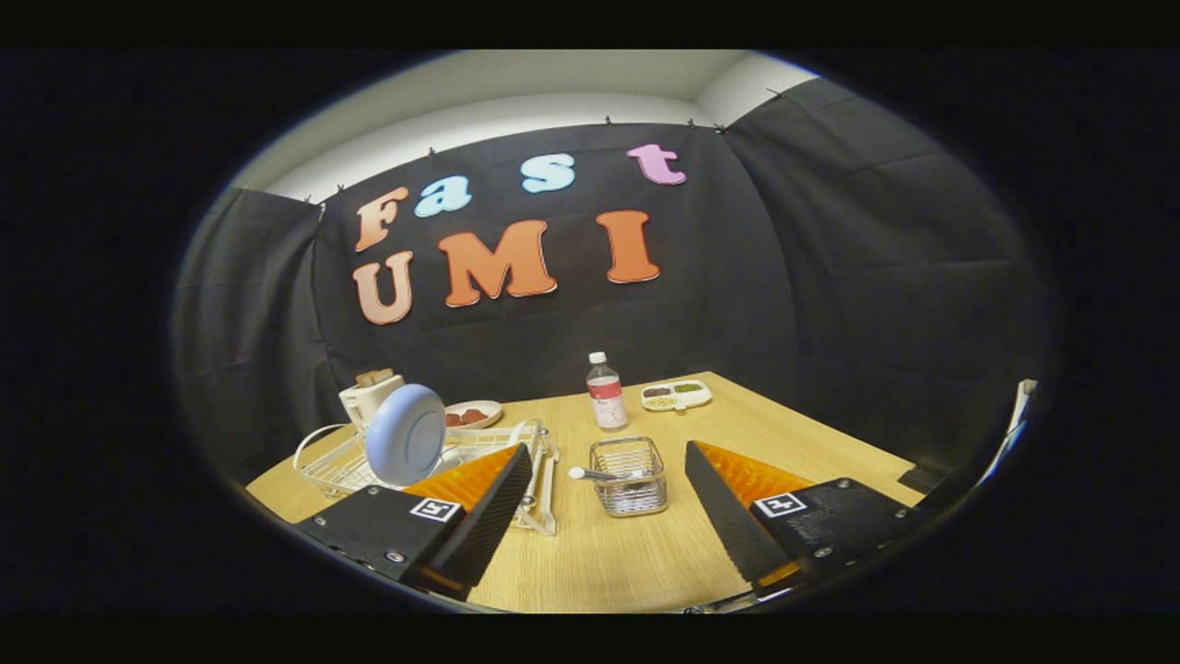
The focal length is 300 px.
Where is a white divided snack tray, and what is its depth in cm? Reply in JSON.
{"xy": [675, 395], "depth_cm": 65.5}
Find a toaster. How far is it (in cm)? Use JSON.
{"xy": [369, 395], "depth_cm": 58.7}
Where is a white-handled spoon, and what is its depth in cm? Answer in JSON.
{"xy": [590, 474], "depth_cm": 27.3}
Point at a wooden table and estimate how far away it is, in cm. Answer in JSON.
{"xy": [792, 434], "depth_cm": 38.8}
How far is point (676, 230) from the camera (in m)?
0.838
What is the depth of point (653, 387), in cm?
74.1
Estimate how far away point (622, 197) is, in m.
0.821
